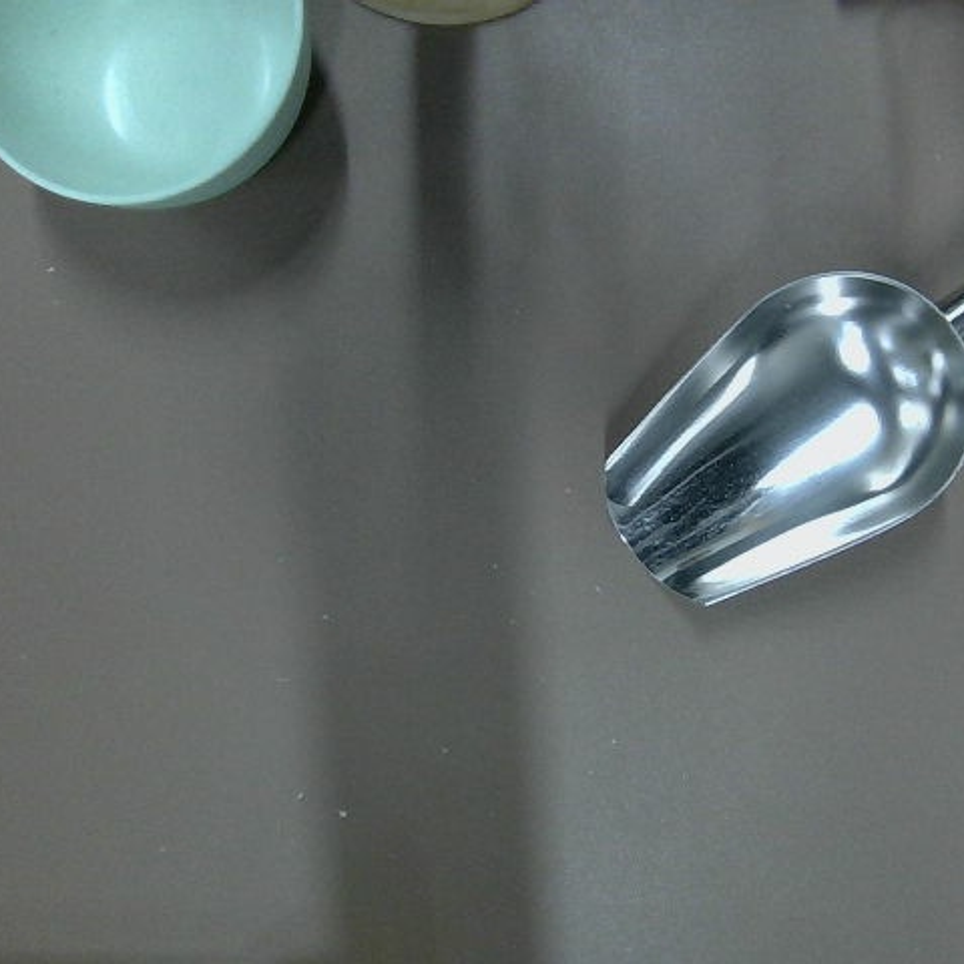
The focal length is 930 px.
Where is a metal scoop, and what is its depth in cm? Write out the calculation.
Location: (800, 434)
Opposite edges: (865, 273), (956, 472)
Size in pixels = √((956 - 865)² + (472 - 273)²) = 219 px
Physical size ≈ 8.0 cm
Distance = focal length · physical size / size in pixels = 930 · 8.0 / 219 = 34.0 cm
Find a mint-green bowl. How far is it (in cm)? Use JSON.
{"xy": [125, 89], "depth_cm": 38.2}
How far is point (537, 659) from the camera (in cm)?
38.5
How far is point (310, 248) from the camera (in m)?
0.389
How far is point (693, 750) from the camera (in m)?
0.382
